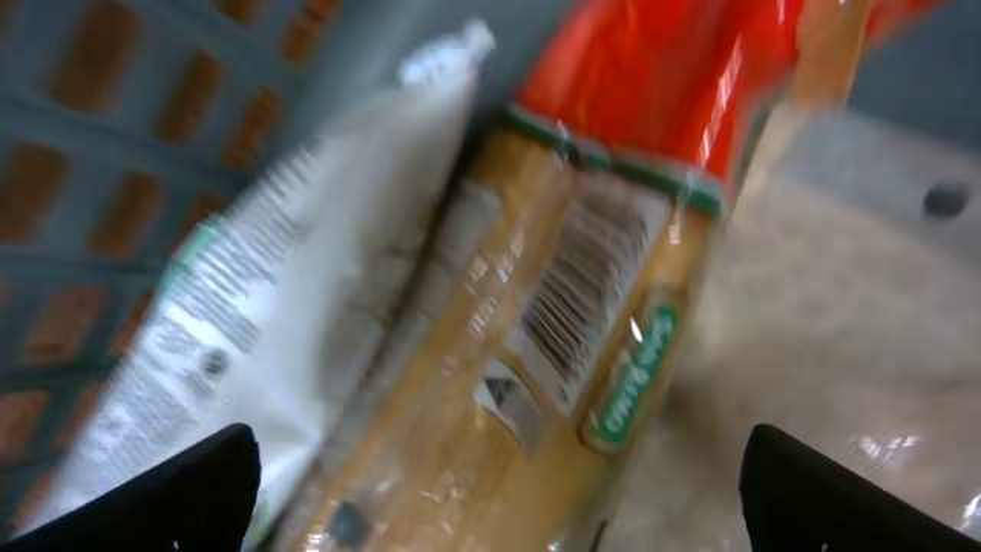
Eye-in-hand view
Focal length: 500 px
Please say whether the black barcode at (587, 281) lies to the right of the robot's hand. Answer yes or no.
Yes
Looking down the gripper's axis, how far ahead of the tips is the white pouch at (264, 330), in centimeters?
Roughly 3.4 cm
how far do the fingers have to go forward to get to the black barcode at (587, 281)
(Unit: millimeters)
Roughly 24 mm
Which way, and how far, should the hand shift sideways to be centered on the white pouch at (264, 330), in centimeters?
5.6 cm to the left
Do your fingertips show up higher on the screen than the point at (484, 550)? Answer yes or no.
Yes
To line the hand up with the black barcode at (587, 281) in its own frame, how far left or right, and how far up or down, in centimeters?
2.1 cm to the right; 2.5 cm up
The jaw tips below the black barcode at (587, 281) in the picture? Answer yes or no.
Yes
